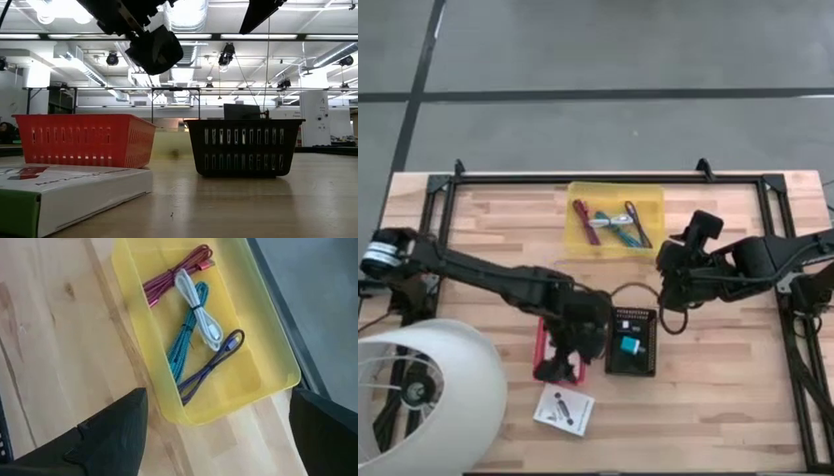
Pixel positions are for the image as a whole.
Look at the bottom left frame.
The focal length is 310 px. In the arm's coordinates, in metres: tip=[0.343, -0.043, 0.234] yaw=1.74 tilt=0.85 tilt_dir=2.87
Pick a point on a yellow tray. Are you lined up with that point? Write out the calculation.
Yellow tray: pixel (263, 363)
Where the gripper would land, going straight down: (102, 451)
Offset right in the picture: about 0.221 m
Offset up in the picture: about 0.136 m
Picture right, in the arm's axes = (cos(yaw), sin(yaw)) = (cos(1.74), sin(1.74)) = (-0.168, 0.986)
Picture up, in the arm's axes = (-sin(yaw), cos(yaw)) = (-0.986, -0.168)
Move = offset right * picture right + offset up * picture up = 0.221 * (-0.168, 0.986) + 0.136 * (-0.986, -0.168) = (-0.171, 0.195) m
New position = tip + move = (0.343, -0.043) + (-0.171, 0.195) = (0.172, 0.152) m
Distance to move = sqrt((-0.171)^2 + 0.195^2) = 0.259 m
Lined up (within 0.02 m)? 0.259 >= 0.02, so no
